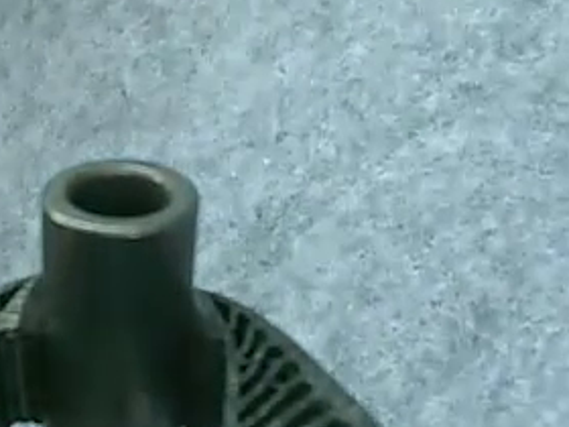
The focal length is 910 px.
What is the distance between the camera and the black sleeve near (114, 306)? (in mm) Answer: 102
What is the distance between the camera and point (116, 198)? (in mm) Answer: 110
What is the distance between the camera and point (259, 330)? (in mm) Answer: 114
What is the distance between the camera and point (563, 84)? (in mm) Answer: 196
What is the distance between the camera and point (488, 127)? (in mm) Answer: 198
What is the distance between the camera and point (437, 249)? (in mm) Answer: 195
